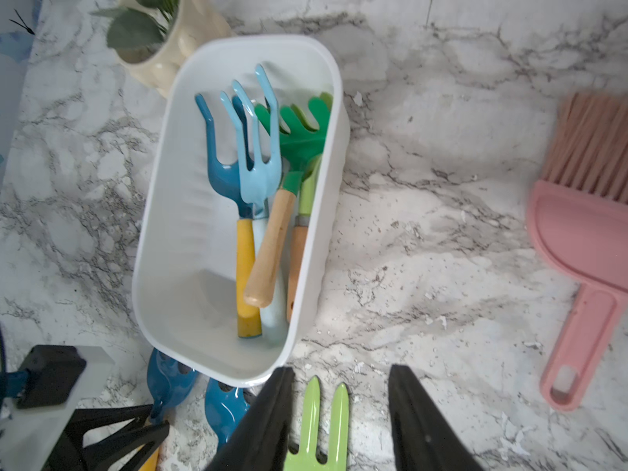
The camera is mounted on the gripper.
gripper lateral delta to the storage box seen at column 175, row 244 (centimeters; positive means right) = -15.6
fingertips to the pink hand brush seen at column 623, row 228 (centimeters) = 21.1
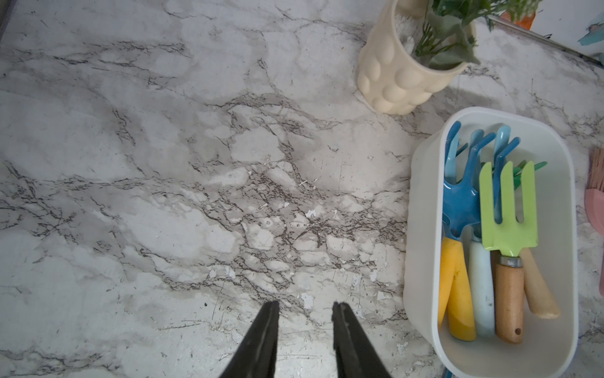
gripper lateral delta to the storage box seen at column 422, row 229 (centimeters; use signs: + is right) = 12.3
